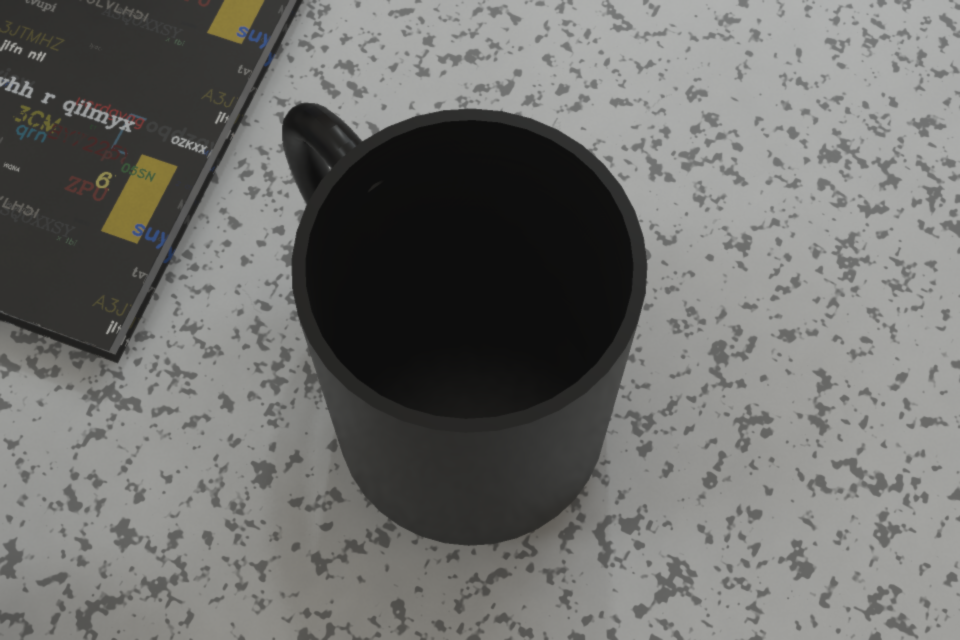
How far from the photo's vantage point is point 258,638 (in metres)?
0.362

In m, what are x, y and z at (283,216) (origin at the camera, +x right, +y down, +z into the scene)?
(-0.060, -0.031, 0.410)

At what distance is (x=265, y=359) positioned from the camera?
392 millimetres

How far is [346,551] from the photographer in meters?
0.371

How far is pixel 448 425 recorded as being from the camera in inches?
10.92

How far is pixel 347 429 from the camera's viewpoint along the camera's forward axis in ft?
1.042

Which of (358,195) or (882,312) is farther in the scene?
(882,312)

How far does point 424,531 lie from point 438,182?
9.7 centimetres

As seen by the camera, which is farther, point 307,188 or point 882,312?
point 882,312

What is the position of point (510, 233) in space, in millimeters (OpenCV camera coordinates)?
(8, -23, 355)

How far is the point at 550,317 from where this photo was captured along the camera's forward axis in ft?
1.281

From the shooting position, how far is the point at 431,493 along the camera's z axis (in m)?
0.325

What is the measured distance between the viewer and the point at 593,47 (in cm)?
43.3

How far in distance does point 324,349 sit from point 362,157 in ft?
0.152

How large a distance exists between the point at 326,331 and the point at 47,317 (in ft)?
0.331

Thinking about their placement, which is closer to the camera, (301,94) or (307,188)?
(307,188)

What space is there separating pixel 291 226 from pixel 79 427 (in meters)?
0.085
